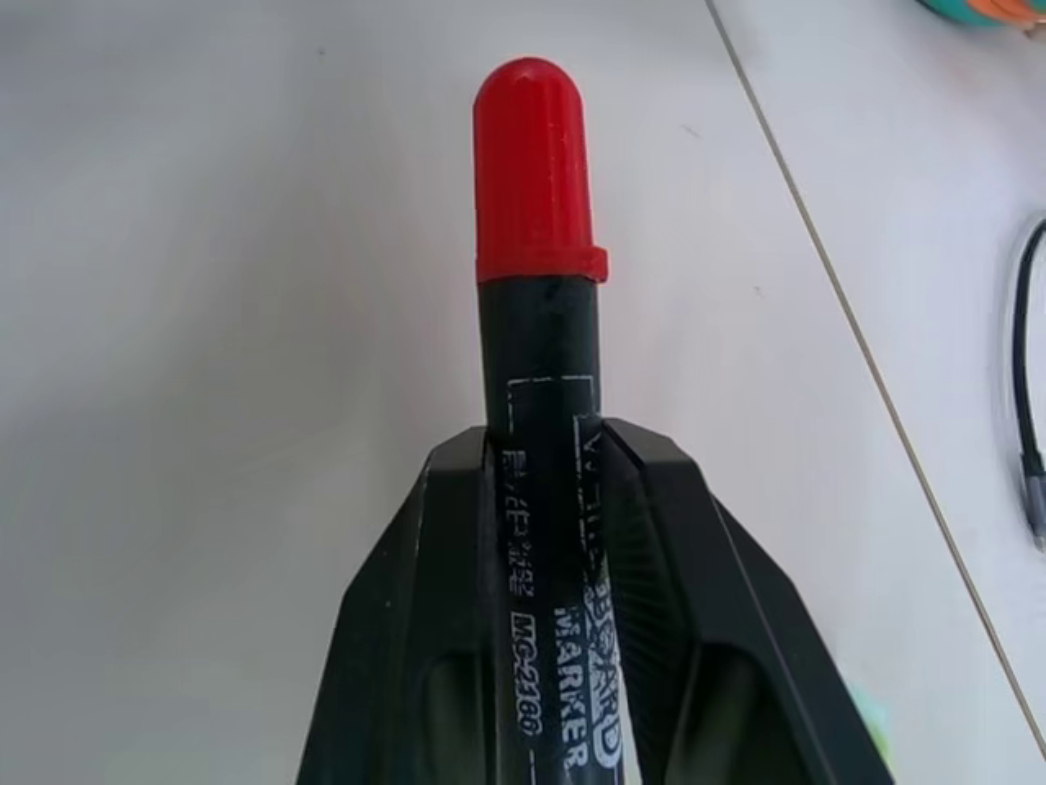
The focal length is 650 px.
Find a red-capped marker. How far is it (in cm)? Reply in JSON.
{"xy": [528, 123], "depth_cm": 8.9}
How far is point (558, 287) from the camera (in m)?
0.089
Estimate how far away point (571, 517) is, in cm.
8.9
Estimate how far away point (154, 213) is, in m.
0.125
